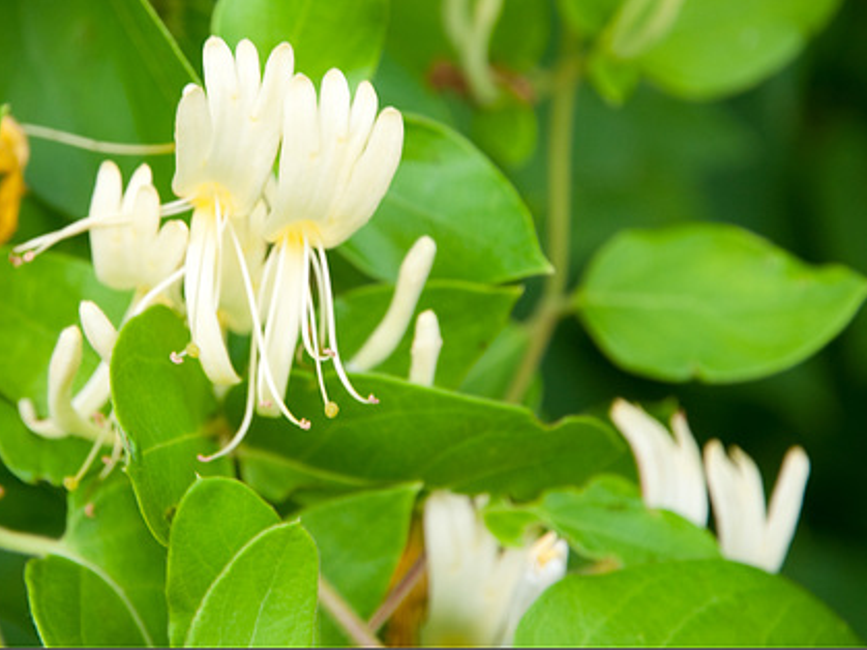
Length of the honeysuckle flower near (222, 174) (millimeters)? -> 34
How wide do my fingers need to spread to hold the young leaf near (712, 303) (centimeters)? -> 2.1
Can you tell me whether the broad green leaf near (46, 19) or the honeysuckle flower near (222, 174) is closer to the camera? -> honeysuckle flower
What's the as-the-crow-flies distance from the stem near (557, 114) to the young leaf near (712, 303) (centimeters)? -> 4.3
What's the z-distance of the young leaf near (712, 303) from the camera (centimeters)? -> 28.9
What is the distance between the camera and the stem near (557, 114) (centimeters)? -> 31.8
